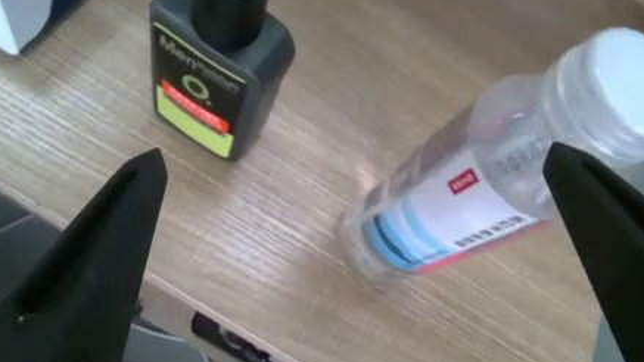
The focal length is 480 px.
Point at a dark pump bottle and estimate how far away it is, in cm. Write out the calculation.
Location: (223, 43)
Edge pixels: (150, 14), (287, 69)
Apparent span = sqrt((287 - 150)**2 + (69 - 14)**2) = 148 px
Physical span ~ 6.8 cm
Depth = focal length * physical span / apparent span = 480 * 6.8 / 148 = 22.1 cm
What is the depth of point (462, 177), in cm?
18.2
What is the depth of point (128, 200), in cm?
9.9
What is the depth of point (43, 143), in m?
0.28
